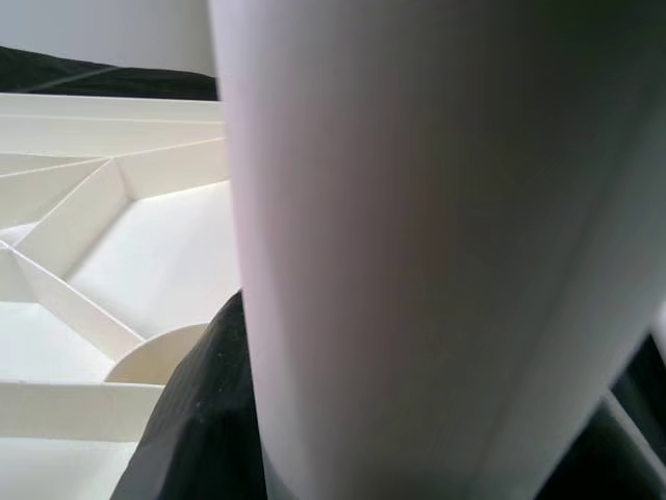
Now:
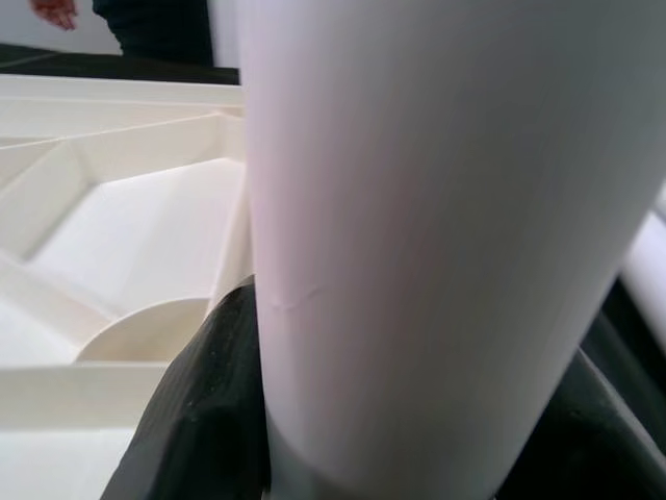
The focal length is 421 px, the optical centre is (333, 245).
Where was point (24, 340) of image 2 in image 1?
[61, 355]
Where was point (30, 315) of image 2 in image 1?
[68, 330]
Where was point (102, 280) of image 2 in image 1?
[134, 299]
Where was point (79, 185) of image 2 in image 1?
[120, 202]
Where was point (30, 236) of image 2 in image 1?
[73, 252]
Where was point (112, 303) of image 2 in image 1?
[142, 323]
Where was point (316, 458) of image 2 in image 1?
out of view
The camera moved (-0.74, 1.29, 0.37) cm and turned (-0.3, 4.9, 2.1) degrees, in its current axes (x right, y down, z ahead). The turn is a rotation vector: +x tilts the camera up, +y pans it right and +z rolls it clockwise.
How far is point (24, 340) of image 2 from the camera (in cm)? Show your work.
Match in image 1: (61, 355)
Lens distortion: small
Corrected for the turn = (61, 355) rotated by (0.3, -4.9, -2.1) degrees = (12, 371)
Disparity in y = 371 - 340 = 31 px
Pixels from centre = 371 - 245 = 126 px
Depth = (focal length × move down - pixels from centre × move ahead) / disparity = (421 × 1.29 - 126 × 0.37) / 31 = (543.09 - 46.62) / 31 = 496.47 / 31 = 16.0 cm
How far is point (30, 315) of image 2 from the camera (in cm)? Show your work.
Match in image 1: (68, 330)
Lens distortion: small
Corrected for the turn = (68, 330) rotated by (0.3, -4.9, -2.1) degrees = (19, 344)
Disparity in y = 344 - 315 = 29 px
Pixels from centre = 344 - 245 = 99 px
Depth = (focal length × move down - pixels from centre × move ahead) / disparity = (421 × 1.29 - 99 × 0.37) / 29 = (543.09 - 36.63) / 29 = 506.46 / 29 = 17.5 cm
